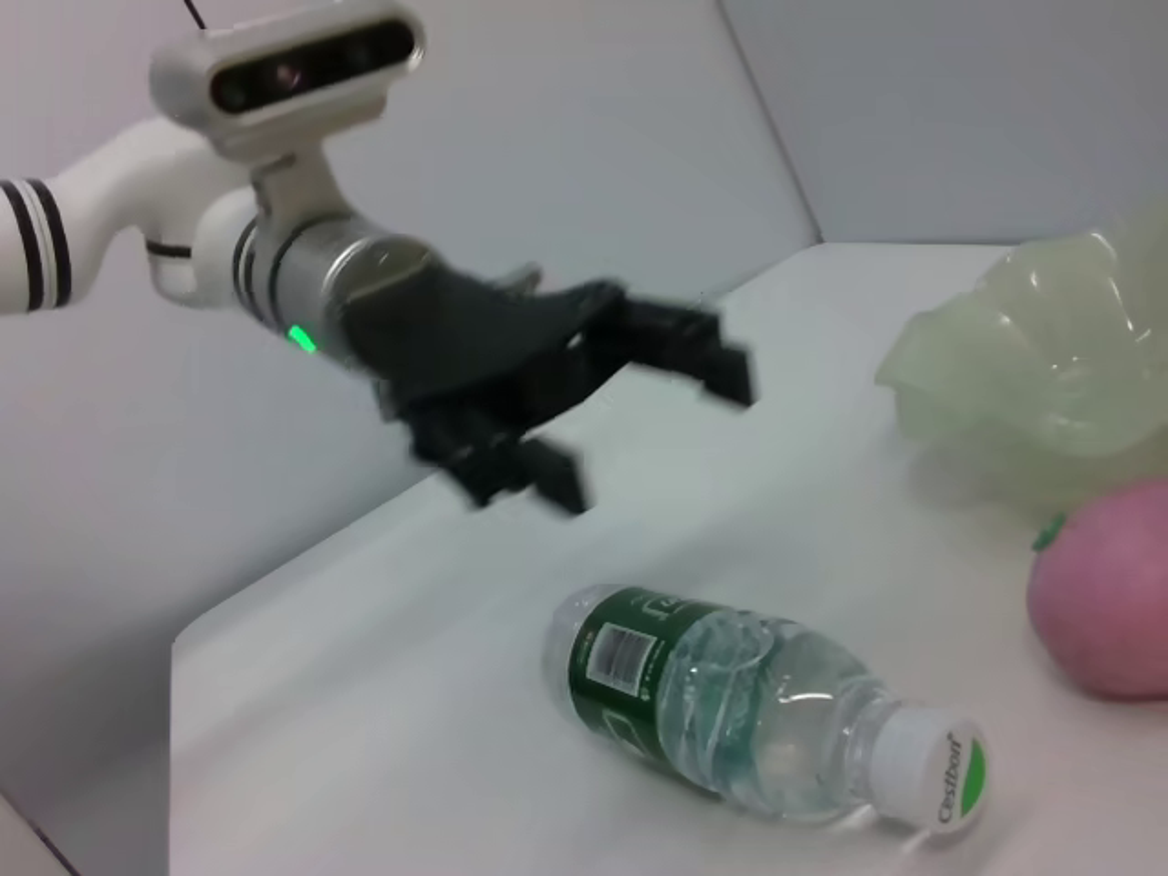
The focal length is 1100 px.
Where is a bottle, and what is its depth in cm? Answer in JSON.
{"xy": [765, 712], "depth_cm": 33.6}
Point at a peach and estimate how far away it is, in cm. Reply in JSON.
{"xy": [1103, 594], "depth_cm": 31.9}
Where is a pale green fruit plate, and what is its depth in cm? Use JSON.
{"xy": [1059, 354], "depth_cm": 52.3}
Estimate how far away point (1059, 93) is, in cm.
61.0
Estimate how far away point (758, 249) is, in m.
0.919
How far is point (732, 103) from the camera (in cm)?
88.1
